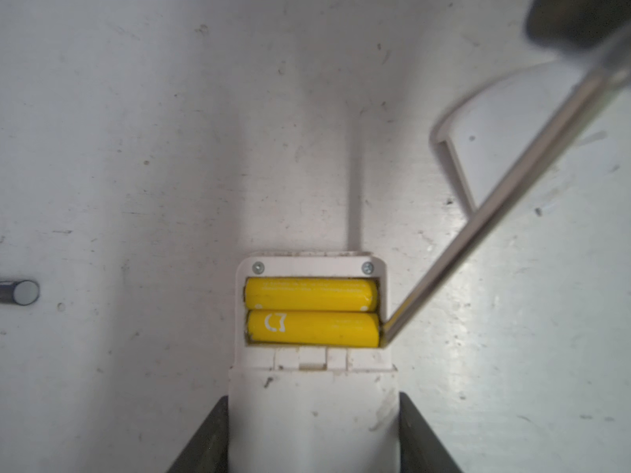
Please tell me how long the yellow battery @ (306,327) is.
4.2 cm
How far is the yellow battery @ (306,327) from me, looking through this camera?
8.5 cm
